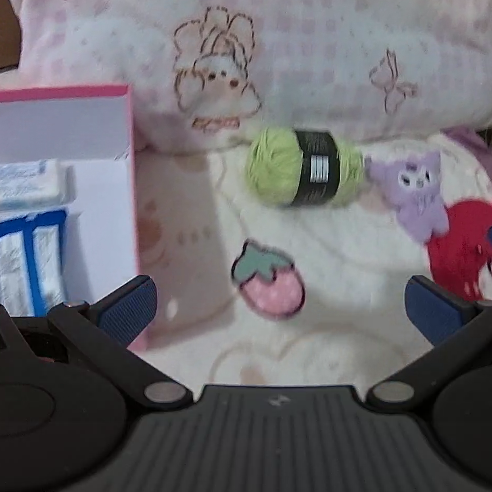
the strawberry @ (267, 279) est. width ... 3.0 inches
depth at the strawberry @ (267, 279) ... 14.3 inches
